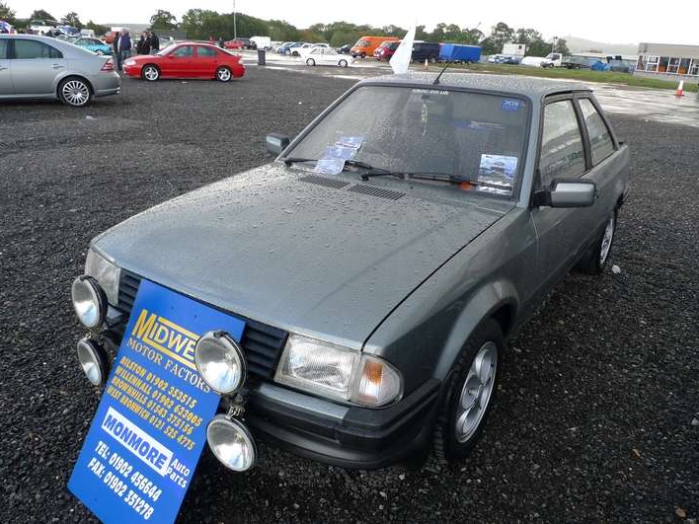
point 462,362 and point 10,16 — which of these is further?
point 10,16

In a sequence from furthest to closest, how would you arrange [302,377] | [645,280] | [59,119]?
[59,119] > [645,280] > [302,377]

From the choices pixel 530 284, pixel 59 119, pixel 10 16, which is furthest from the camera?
pixel 10 16

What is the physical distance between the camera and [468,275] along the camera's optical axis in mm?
2191

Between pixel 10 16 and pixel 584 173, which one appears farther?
pixel 10 16

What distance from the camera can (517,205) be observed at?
2.69 meters

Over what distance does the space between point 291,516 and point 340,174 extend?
1774 millimetres

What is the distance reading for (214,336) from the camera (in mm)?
1836

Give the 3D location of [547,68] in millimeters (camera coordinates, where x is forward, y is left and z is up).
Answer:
(54077, -19953, 19496)

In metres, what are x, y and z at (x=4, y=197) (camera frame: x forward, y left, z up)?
(6.00, 3.78, 0.70)

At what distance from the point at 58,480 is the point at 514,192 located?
2.48 metres

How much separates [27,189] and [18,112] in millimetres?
6253

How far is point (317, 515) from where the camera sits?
2196 mm

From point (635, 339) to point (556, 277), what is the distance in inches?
33.1

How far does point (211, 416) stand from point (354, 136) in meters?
1.91

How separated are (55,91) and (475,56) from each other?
1877 inches

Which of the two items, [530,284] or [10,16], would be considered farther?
[10,16]

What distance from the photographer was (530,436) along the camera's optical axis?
8.76ft

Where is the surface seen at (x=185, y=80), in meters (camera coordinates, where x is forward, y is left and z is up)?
(20.35, 6.15, 6.80)

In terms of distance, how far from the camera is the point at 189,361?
2.02 meters

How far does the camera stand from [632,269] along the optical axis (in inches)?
189

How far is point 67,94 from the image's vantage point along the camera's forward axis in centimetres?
1203

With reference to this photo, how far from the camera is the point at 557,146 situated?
3.18 m
